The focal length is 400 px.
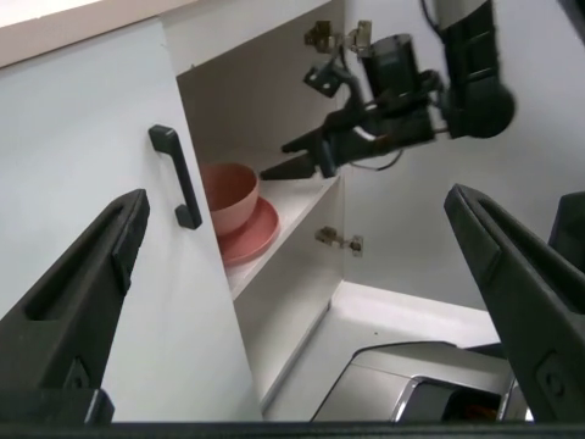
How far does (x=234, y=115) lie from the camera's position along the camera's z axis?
81.9 cm

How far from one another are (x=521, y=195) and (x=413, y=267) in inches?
9.83

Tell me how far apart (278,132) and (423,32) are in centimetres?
31.1

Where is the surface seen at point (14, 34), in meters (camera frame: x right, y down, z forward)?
(-0.148, -0.099, 0.206)

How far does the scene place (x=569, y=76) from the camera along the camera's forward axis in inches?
22.45

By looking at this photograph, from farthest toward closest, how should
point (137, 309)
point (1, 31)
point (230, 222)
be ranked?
point (230, 222), point (137, 309), point (1, 31)

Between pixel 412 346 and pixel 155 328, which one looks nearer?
pixel 155 328

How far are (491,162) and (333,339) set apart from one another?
51.0 centimetres

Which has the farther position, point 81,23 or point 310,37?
point 310,37

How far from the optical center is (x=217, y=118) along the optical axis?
2.780 ft

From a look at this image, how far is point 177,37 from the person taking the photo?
32.0cm

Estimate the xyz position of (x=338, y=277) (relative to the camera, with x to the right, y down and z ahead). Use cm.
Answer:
(10.4, 13.5, 92.9)

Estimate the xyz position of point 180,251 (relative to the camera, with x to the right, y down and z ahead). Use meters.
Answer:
(-0.108, 0.032, 0.382)

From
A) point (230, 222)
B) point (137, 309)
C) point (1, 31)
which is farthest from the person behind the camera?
point (230, 222)

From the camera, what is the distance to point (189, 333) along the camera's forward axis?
42.4 cm

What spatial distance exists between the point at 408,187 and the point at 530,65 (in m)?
0.259

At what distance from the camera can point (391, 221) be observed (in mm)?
798

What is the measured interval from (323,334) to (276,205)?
0.409m

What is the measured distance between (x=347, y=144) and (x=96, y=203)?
11.89 inches

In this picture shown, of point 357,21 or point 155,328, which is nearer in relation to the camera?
point 155,328

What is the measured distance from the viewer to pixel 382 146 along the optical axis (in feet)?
1.571

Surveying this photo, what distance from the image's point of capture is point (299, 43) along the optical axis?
0.664 meters

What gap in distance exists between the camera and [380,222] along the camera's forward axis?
809mm
